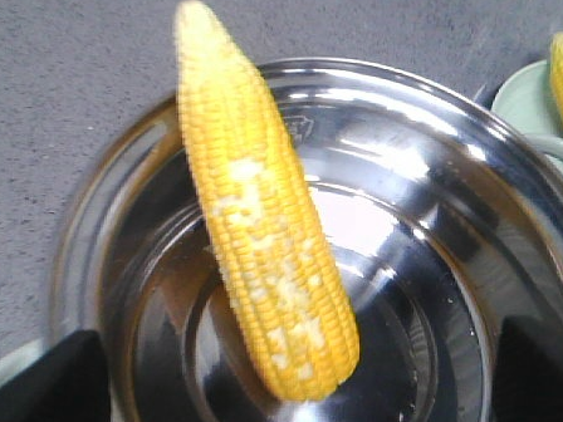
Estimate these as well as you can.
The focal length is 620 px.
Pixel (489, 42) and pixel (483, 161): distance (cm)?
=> The distance is about 25.3 centimeters.
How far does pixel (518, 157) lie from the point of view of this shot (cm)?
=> It's roughly 29.9 centimeters from the lens.
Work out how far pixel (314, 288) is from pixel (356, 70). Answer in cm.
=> Looks like 11.4 centimeters.
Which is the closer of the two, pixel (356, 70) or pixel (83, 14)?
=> It looks like pixel (356, 70) is nearer.
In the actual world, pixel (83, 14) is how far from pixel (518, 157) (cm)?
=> About 33.9 centimeters apart.
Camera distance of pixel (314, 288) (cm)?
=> Estimated at 26.8 centimeters.
